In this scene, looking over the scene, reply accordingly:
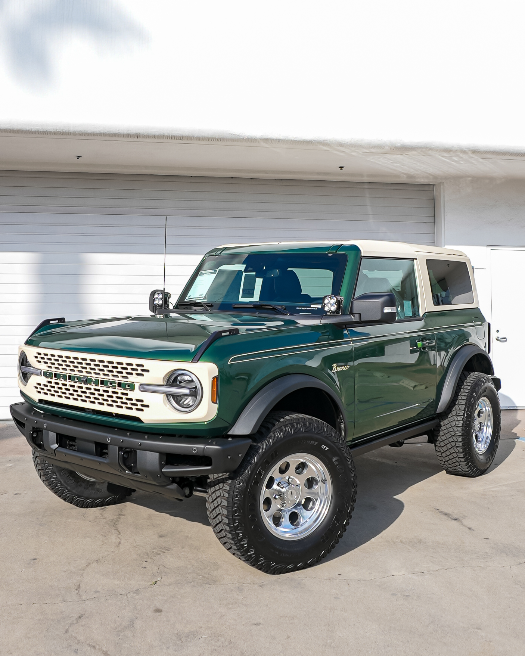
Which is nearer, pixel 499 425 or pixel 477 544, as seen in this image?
pixel 477 544

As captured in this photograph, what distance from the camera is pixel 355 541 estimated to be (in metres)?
3.90

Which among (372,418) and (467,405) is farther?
(467,405)

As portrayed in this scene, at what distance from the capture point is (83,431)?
329 cm

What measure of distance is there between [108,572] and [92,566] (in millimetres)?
151

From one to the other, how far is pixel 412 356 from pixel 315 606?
2.09 metres

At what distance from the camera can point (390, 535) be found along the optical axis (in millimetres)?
4004

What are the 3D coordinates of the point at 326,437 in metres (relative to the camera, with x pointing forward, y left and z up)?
(3.55, -0.38, -0.65)

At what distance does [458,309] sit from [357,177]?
149 inches

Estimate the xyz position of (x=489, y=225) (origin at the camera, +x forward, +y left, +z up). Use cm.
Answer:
(876, -330, 149)

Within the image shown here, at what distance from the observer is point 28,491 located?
4.95m

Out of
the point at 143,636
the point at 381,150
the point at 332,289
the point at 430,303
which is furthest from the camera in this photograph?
the point at 381,150

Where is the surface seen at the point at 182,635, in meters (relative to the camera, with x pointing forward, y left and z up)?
(2.79, 0.37, -1.43)

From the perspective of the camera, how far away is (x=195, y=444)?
3.04 m

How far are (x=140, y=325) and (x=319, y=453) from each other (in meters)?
1.37

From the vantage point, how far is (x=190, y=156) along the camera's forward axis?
7.62 meters

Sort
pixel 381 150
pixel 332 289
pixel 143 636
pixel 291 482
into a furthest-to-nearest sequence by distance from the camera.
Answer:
pixel 381 150, pixel 332 289, pixel 291 482, pixel 143 636

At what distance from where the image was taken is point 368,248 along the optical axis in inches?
173

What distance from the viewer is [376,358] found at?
4.17 metres

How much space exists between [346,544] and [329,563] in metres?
0.30

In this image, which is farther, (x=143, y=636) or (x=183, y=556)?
(x=183, y=556)

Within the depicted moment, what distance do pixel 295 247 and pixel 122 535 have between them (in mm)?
2349

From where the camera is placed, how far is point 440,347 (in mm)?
4910
